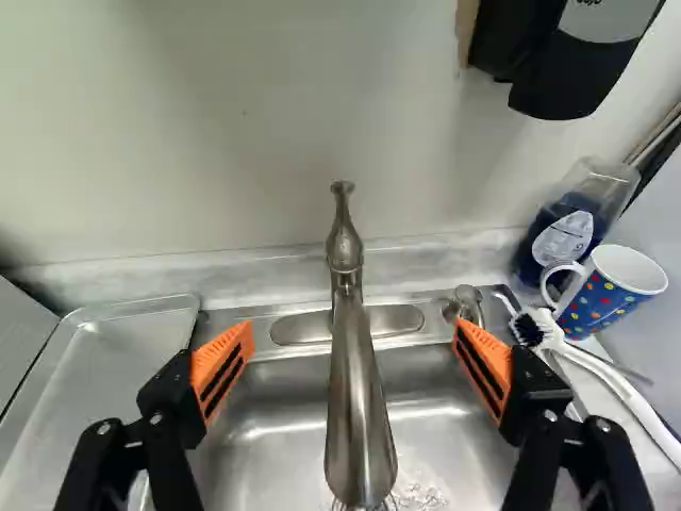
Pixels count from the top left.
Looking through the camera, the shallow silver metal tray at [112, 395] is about 14 inches away.
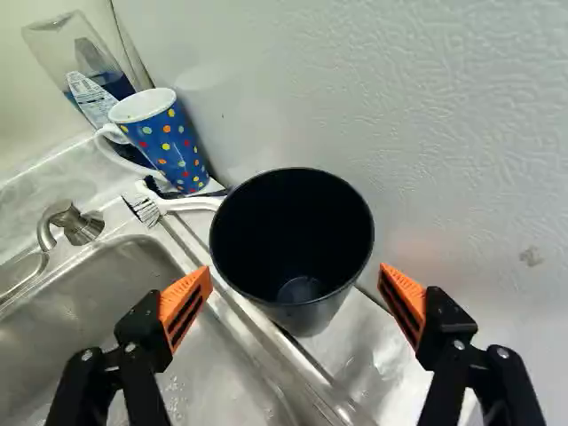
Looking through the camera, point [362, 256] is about 5 inches away.
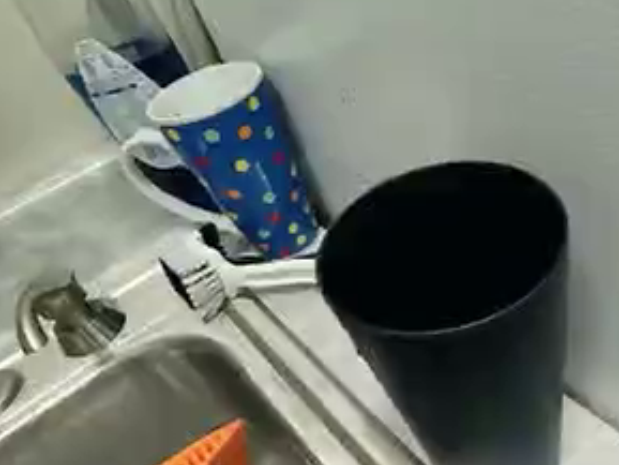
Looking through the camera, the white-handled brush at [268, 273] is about 17 inches away.
